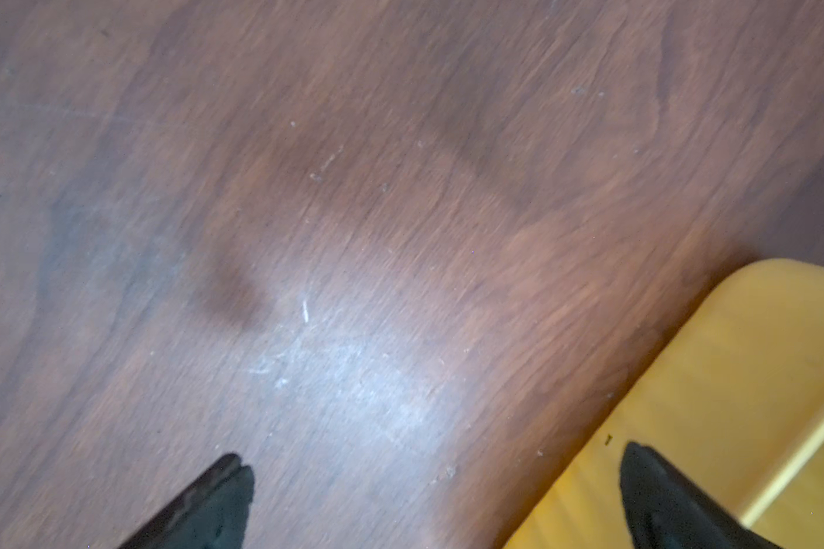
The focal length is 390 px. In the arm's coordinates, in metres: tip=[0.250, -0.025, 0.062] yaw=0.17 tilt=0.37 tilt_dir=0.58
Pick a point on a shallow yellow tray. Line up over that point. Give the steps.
Shallow yellow tray: pixel (821, 398)
Where the gripper would land: (397, 341)
Error right in the image ≈ 0.120 m
Error up in the image ≈ -0.006 m
Image right, in the arm's axes = (cos(yaw), sin(yaw)) = (cos(0.17), sin(0.17)) = (0.986, 0.169)
Image up, in the arm's axes = (-sin(yaw), cos(yaw)) = (-0.169, 0.986)
Move = error right × image right + error up × image up = 0.120 × (0.986, 0.169) + (-0.006) × (-0.169, 0.986) = (0.119, 0.014) m
Target = tip + move = (0.250, -0.025) + (0.119, 0.014) = (0.369, -0.011) m
Length of the move = √(0.119² + 0.014²) = 0.120 m
Already lined up (within 0.02 m)? 0.120 ≥ 0.02, so no
